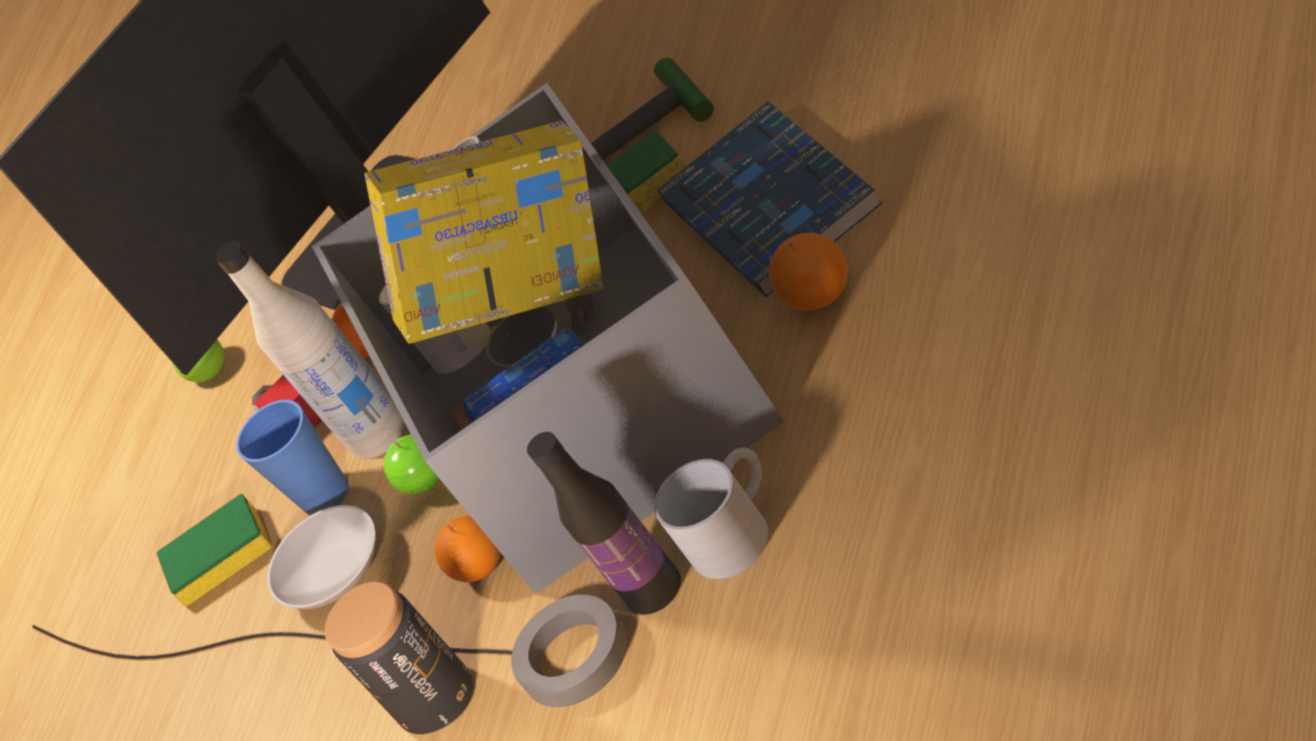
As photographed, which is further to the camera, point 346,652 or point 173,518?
point 173,518

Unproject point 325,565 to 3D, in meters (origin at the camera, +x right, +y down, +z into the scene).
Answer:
(-0.349, 0.205, 2.918)

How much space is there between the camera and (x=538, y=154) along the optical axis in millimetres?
2722

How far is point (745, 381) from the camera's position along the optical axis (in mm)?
2701

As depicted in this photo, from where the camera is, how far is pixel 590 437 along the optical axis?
266.8cm

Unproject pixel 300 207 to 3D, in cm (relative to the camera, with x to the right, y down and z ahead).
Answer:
(-40.7, -18.5, 316.0)

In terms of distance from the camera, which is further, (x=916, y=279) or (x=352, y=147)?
(x=352, y=147)

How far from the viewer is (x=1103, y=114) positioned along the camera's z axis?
282.4 cm

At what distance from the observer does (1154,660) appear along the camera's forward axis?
7.741ft

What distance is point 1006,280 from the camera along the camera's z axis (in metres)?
2.734

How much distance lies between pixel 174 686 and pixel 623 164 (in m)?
0.745

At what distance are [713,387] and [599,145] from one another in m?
0.533

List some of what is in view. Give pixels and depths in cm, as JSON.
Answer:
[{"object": "bottle", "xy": [607, 529], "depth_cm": 258.0}]

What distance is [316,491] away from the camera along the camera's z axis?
2948 mm

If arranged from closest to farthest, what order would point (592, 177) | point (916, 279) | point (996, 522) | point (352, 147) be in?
point (996, 522)
point (916, 279)
point (592, 177)
point (352, 147)

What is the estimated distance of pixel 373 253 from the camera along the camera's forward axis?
2939 mm

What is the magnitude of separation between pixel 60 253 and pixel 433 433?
967 mm

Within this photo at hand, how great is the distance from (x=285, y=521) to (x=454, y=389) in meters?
0.231
